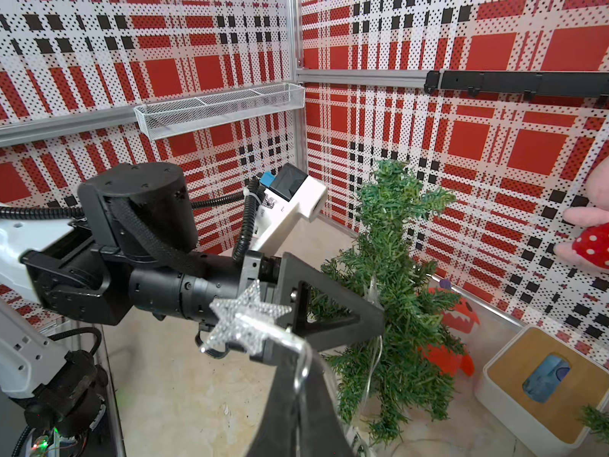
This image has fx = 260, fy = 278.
(1) The red toy at (453,317) from the surface at (71,19), distance?
Solution: ~91.2 cm.
(2) From this vantage point, how far off is the red toy at (453,317)?
Solution: ~50.9 cm.
(3) Is the camera closer to the surface at (267,77) than to the surface at (71,19)? Answer yes or no.
Solution: No.
(4) At what distance from the camera does the surface at (499,248) appear?
Solution: ~61.0 cm.
